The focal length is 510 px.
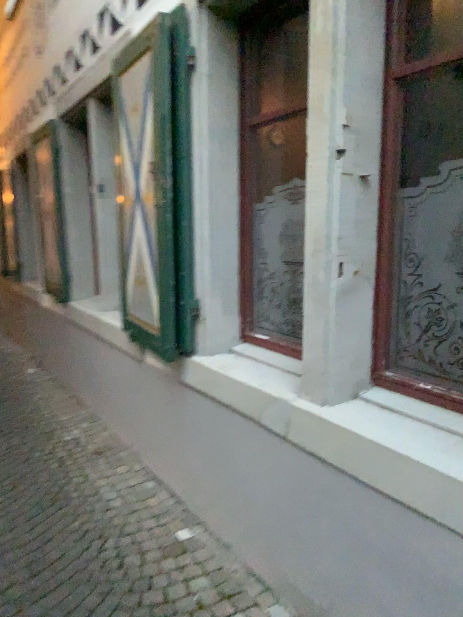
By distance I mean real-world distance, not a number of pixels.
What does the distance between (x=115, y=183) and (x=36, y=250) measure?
2173mm

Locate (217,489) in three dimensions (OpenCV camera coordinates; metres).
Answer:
(-0.06, 0.81, 2.21)

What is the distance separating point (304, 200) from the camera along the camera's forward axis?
1.62m

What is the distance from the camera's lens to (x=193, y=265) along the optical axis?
7.49 feet

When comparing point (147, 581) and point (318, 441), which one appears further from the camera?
point (147, 581)

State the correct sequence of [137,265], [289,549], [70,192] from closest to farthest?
[289,549] < [137,265] < [70,192]

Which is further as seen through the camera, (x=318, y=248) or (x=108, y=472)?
(x=108, y=472)

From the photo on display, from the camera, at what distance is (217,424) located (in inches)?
85.2

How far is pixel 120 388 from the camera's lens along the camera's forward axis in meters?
3.21

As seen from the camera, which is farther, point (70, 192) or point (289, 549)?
point (70, 192)

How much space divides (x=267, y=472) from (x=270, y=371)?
39cm

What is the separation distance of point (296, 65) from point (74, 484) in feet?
8.12

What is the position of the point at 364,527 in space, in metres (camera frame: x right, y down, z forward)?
(0.38, 0.65, 1.46)

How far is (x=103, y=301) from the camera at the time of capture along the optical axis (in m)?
3.89

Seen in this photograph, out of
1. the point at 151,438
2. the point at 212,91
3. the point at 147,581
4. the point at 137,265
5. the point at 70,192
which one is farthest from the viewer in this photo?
the point at 70,192

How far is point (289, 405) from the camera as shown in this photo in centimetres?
170

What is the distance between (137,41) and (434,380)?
195 centimetres

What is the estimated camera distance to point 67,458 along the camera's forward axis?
322cm

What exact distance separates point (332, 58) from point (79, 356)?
3.13 metres

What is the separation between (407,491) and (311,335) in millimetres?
544

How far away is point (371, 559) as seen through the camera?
1446 millimetres

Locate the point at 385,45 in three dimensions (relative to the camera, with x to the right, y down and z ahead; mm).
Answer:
(485, -799, 1596)

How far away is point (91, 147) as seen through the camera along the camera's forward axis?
3.58 meters
